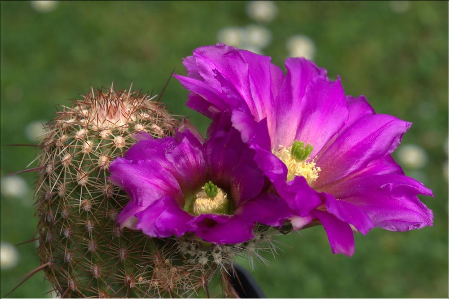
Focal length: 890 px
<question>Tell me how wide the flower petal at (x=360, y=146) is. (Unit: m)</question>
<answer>Somewhere near 0.012 m.</answer>
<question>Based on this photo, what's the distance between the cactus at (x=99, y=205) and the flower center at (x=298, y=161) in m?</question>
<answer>That's roughly 0.060 m.</answer>
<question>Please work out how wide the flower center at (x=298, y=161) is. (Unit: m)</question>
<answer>Approximately 0.014 m.</answer>
